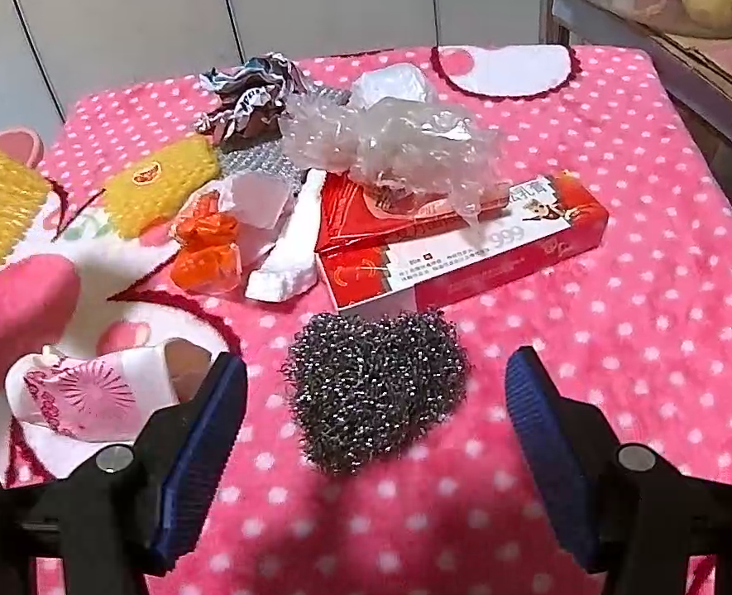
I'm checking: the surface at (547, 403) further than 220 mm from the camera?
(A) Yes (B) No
B

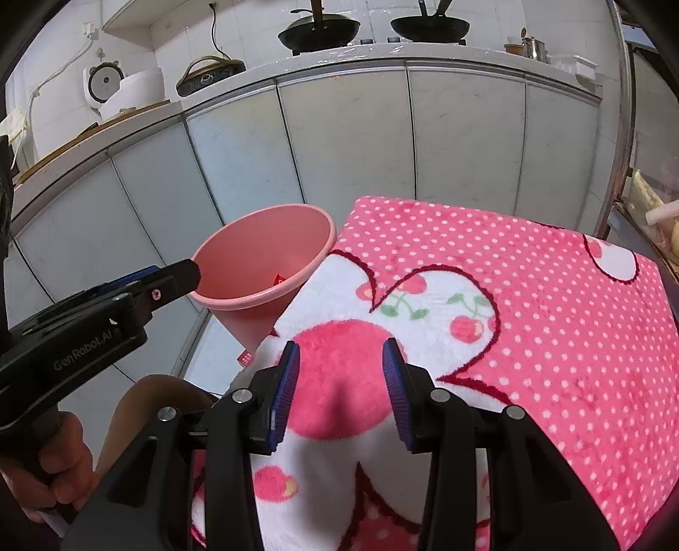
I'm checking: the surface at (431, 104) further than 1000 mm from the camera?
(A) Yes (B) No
B

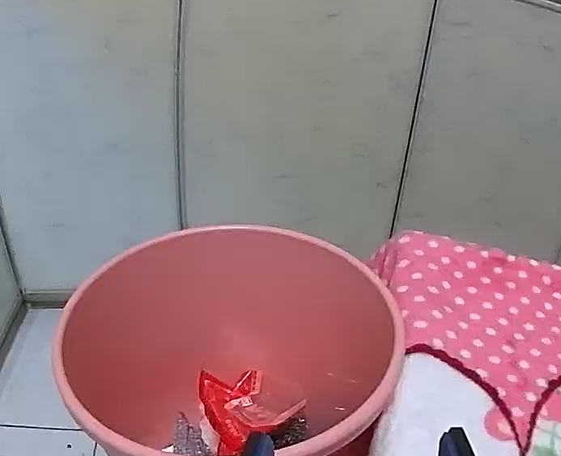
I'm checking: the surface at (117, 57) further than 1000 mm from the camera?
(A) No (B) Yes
A

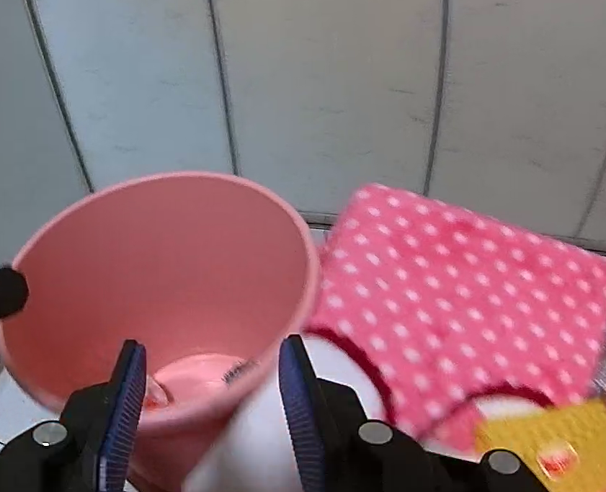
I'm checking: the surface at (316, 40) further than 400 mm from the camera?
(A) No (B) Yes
B

